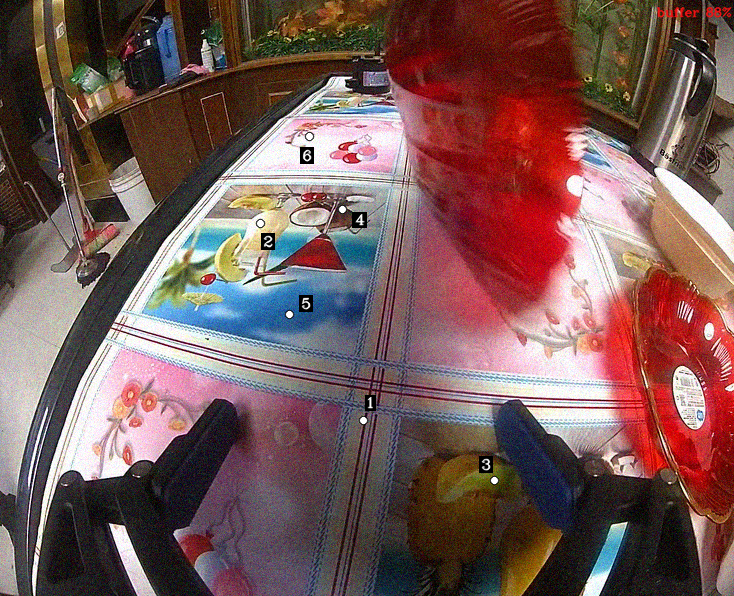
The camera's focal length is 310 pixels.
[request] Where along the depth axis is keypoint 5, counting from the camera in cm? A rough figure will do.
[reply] 14
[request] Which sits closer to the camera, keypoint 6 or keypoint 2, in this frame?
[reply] keypoint 2
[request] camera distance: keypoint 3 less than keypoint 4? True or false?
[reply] true
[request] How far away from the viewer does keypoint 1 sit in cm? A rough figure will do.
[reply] 11
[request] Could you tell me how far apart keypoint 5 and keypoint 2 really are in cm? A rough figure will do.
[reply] 8
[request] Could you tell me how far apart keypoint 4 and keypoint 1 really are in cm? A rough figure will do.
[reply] 13
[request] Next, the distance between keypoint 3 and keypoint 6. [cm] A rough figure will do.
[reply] 31
